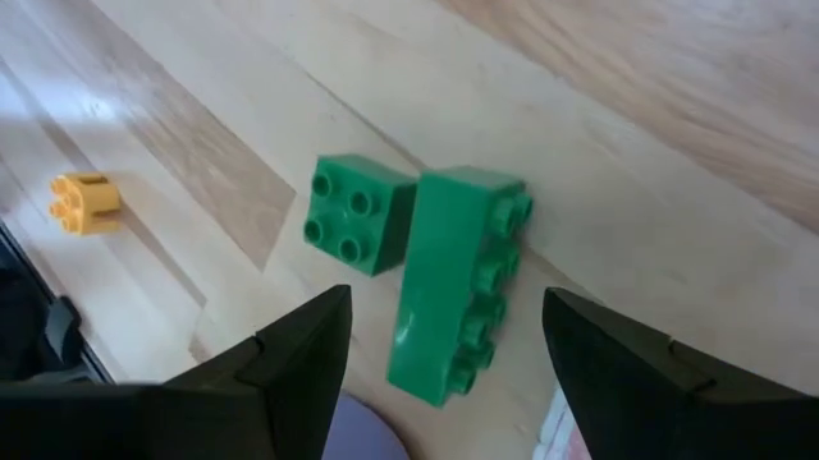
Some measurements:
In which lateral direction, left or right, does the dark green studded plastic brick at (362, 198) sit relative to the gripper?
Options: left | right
left
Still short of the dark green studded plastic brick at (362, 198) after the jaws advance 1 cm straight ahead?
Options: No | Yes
Yes
